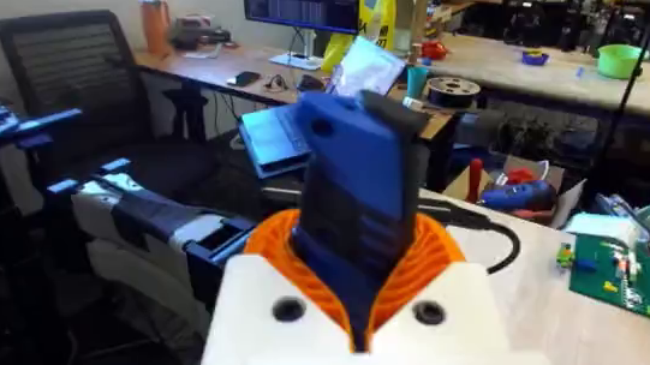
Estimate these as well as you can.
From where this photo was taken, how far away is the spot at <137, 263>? 47.3 cm
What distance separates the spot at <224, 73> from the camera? 191.1 cm
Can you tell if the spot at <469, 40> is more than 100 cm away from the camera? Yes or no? Yes
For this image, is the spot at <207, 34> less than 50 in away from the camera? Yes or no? No
